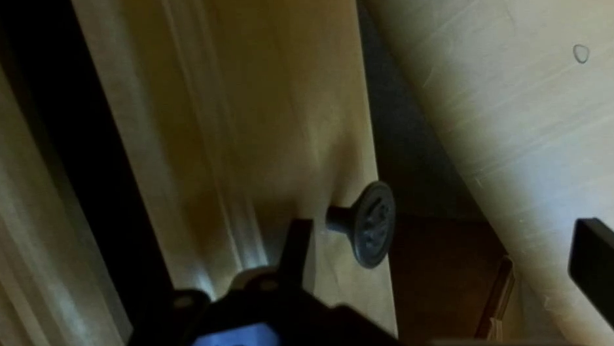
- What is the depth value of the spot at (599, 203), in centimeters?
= 36.3
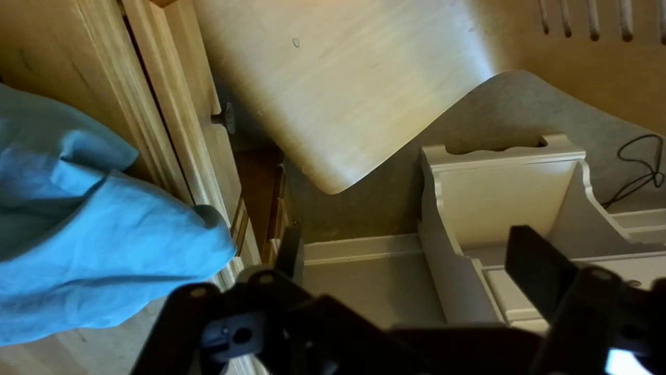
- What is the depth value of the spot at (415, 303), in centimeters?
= 116.8
